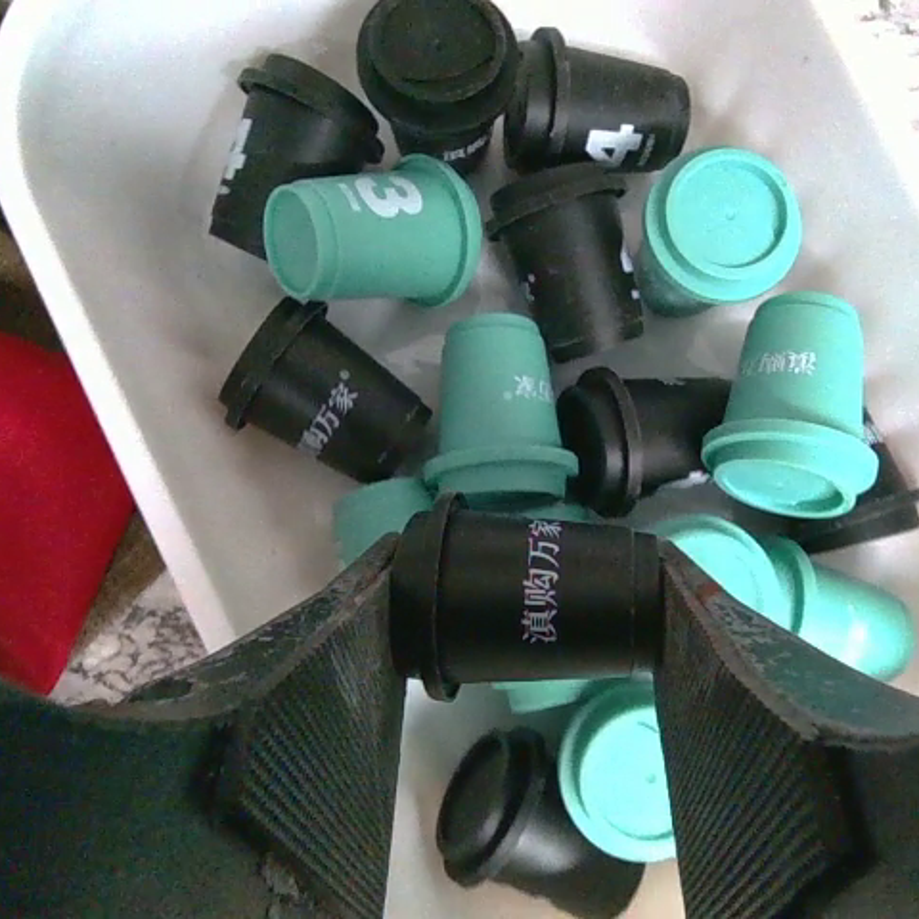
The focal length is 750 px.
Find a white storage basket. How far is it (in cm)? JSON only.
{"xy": [102, 211], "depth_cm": 15.2}
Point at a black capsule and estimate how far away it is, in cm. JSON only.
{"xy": [561, 598], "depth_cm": 12.3}
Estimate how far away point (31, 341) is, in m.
0.18
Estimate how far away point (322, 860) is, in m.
0.08
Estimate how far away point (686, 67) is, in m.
0.20
